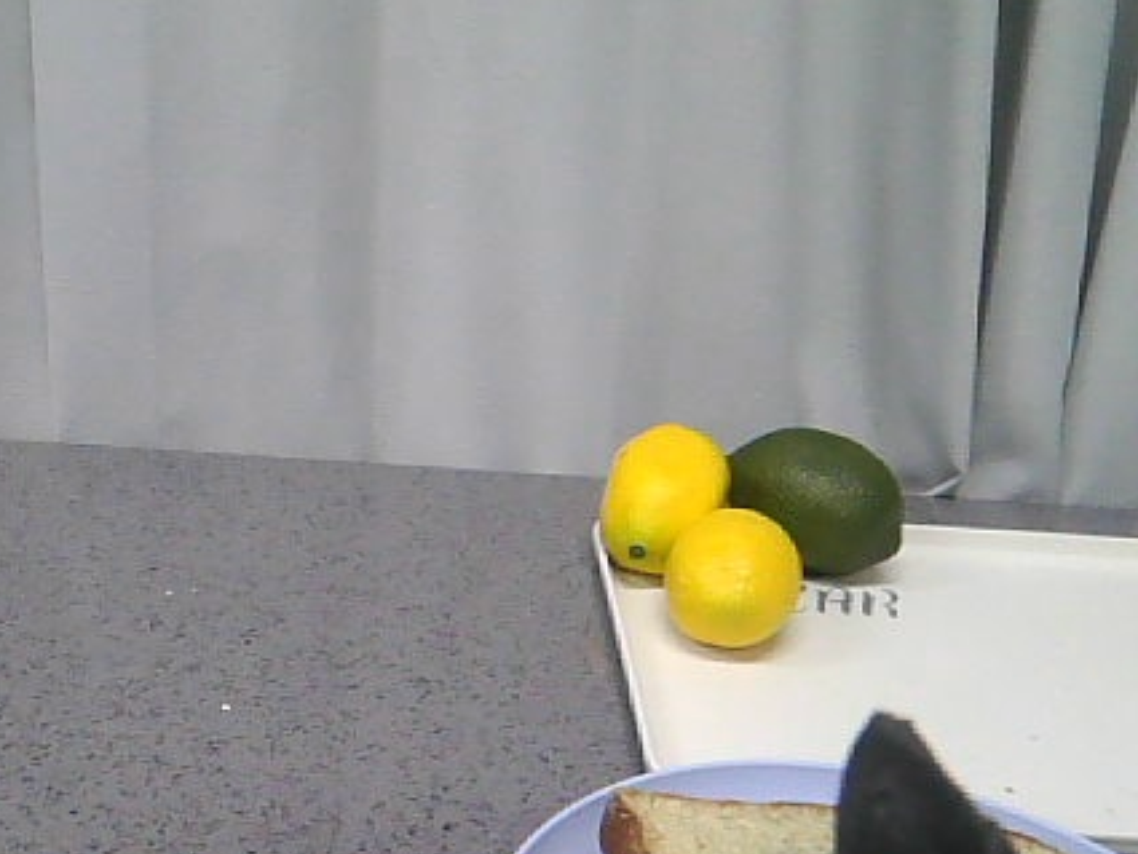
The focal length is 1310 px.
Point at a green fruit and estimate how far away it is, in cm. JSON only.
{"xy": [807, 477], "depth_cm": 62.6}
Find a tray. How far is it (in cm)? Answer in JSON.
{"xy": [1083, 675], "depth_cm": 58.1}
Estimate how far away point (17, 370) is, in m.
0.745
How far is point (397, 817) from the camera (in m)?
0.459
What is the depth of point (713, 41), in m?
0.668
